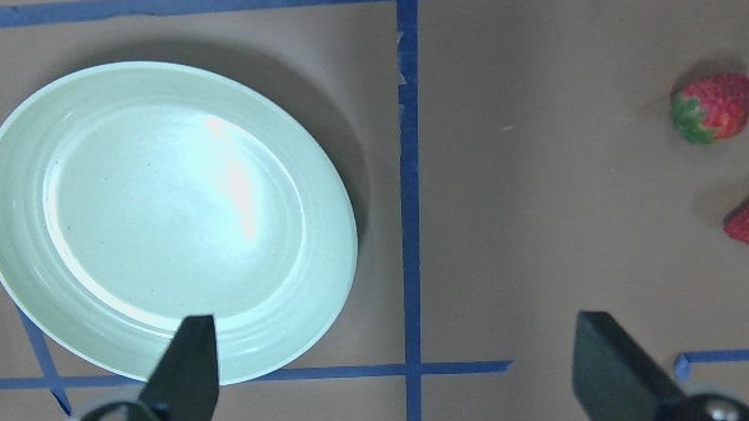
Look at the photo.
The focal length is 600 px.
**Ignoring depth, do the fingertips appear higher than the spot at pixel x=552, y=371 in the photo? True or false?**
true

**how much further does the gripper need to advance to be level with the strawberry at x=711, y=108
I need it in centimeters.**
13.0 centimetres

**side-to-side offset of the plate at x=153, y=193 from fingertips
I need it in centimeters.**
left by 12.1 centimetres

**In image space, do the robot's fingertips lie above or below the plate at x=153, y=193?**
below

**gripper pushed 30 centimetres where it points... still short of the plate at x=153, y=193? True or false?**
false

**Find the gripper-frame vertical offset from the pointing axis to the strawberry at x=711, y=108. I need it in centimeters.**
up by 4.8 centimetres

